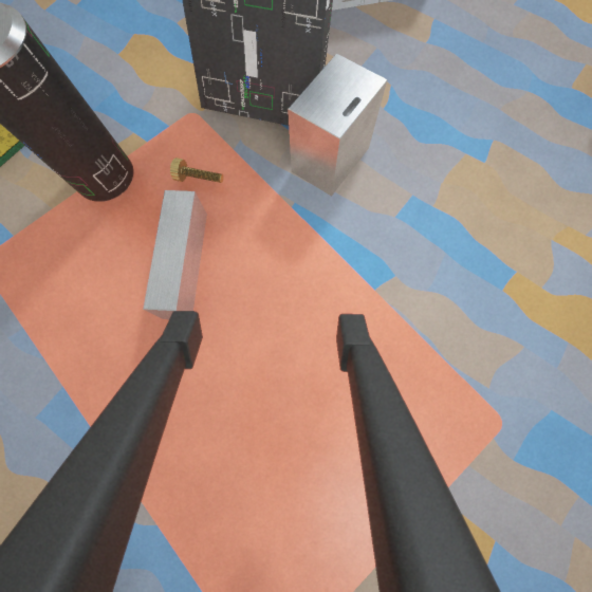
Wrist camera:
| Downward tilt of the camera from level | 75 deg |
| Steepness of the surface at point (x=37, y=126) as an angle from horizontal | 90 deg |
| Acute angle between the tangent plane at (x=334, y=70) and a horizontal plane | 0 deg |
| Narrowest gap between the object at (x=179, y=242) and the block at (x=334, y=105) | 8.5 centimetres |
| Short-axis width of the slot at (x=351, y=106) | 0.6 centimetres |
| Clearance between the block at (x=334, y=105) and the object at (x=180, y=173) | 6.0 centimetres |
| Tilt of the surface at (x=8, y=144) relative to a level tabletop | 87 deg |
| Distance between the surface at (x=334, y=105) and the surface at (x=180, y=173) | 14.3 centimetres |
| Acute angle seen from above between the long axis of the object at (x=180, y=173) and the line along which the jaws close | 13 deg |
